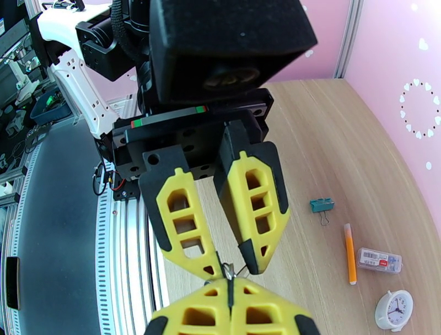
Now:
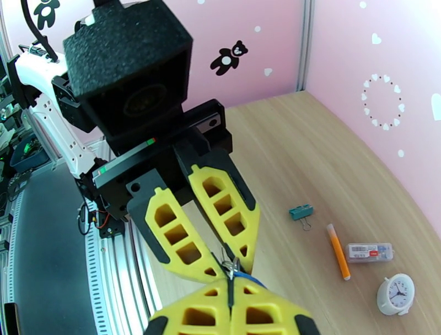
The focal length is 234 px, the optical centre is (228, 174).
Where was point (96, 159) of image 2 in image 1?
[119, 120]
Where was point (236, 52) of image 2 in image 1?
hidden
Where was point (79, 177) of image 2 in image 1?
[99, 137]
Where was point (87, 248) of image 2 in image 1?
[99, 209]
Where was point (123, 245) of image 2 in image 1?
[136, 210]
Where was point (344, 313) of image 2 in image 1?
[341, 318]
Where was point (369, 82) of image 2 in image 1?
[410, 86]
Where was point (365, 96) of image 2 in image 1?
[403, 99]
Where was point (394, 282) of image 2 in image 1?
[396, 298]
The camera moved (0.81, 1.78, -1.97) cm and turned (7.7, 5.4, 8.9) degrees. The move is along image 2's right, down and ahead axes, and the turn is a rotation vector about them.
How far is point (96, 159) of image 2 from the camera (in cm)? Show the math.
Match in image 1: (119, 120)
Lens distortion: too large to triangulate
Depth ≈ 43.8 cm
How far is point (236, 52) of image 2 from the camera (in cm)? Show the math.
Match in image 1: hidden, so can't triangulate
Depth ≈ 73.3 cm
